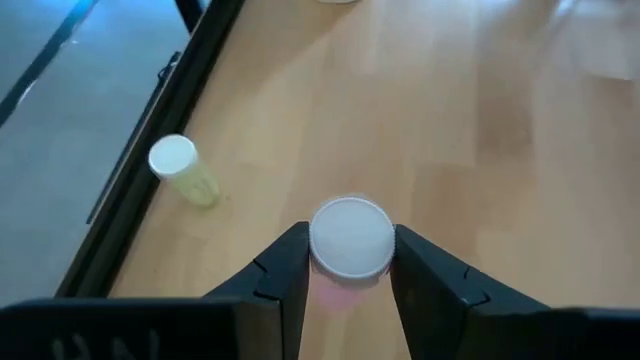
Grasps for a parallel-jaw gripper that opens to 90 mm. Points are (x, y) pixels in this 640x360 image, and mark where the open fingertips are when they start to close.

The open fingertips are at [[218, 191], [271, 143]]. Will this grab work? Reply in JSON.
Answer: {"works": false, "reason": "finger_hits_object"}

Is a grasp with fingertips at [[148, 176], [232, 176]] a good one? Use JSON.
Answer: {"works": true}

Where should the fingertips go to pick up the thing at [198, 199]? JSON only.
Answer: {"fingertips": [[158, 200], [220, 155]]}

